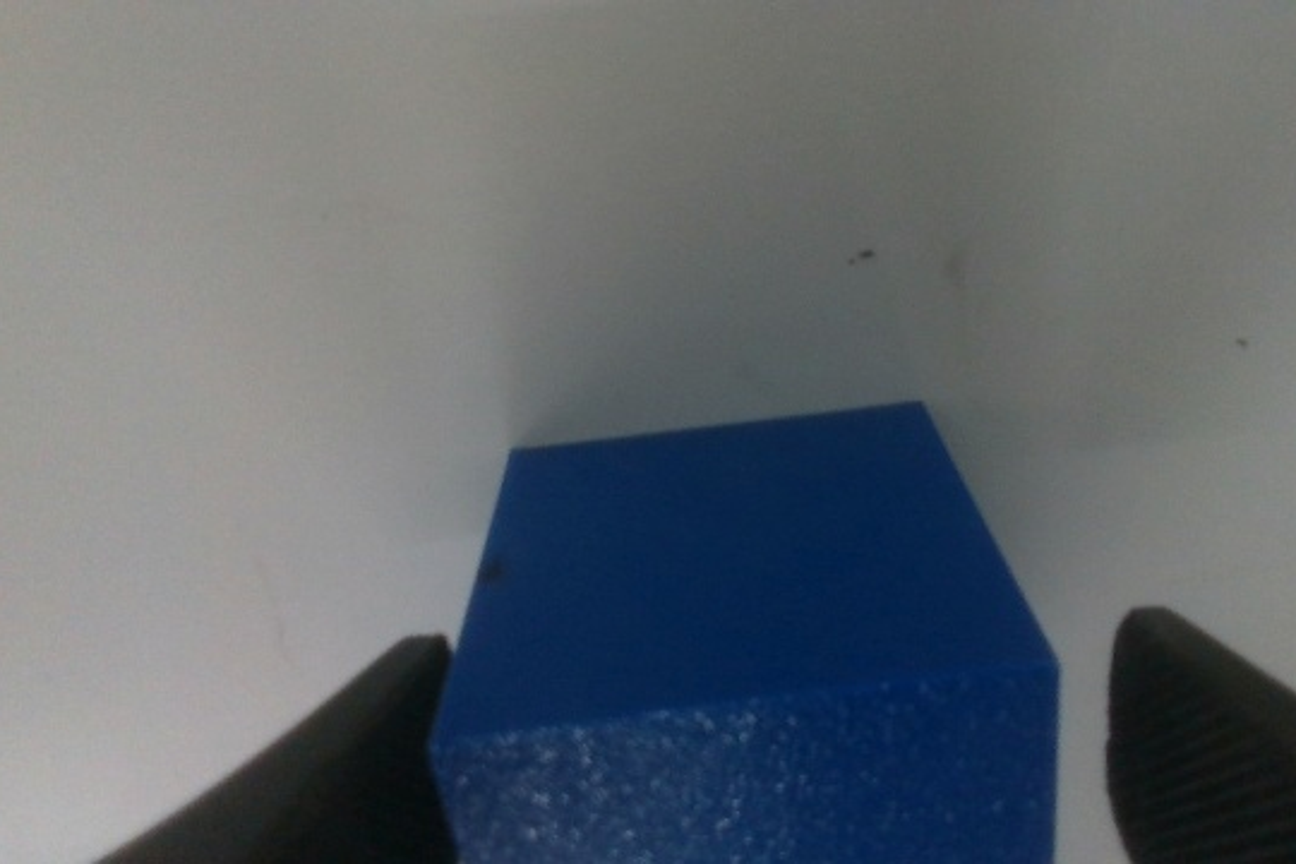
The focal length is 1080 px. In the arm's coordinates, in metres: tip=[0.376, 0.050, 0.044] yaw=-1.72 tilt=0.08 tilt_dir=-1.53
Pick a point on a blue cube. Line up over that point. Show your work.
Blue cube: pixel (747, 589)
Spot straight below the gripper: (806, 697)
Offset right in the picture: about -0.007 m
Offset up in the picture: about 0.020 m
Picture right, in the arm's axes = (cos(yaw), sin(yaw)) = (cos(-1.72), sin(-1.72)) = (-0.149, -0.989)
Picture up, in the arm's axes = (-sin(yaw), cos(yaw)) = (0.989, -0.149)
Move = offset right * picture right + offset up * picture up = -0.007 * (-0.149, -0.989) + 0.020 * (0.989, -0.149) = (0.021, 0.004) m
Goal = tip + move = (0.376, 0.050) + (0.021, 0.004) = (0.397, 0.054) m
Distance to move = sqrt(0.021^2 + 0.004^2) = 0.021 m
Lined up before moving (within 0.02 m)? 0.021 >= 0.02, so no
